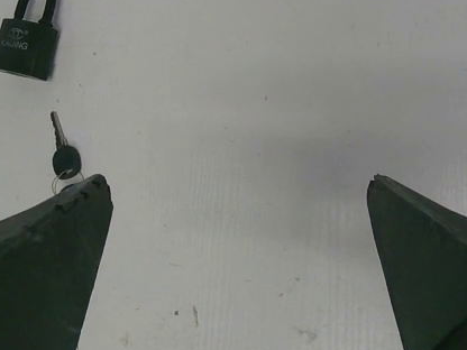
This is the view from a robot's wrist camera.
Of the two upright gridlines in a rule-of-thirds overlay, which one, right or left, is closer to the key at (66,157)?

left

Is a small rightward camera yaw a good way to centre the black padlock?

no

